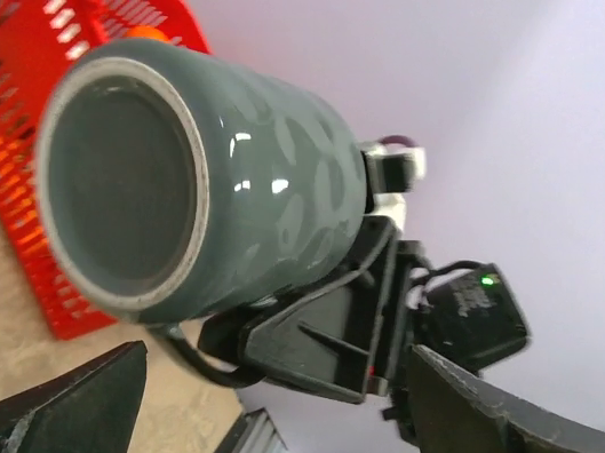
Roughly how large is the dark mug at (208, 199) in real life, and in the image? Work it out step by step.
Physical size ≈ 12.2 cm
Opposite edges: (37, 149), (351, 242)
Apparent size = √((351 − 37)² + (242 − 149)²) = 327 px
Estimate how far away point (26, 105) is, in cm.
45.7
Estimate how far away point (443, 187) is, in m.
0.710
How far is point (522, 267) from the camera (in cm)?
70.7
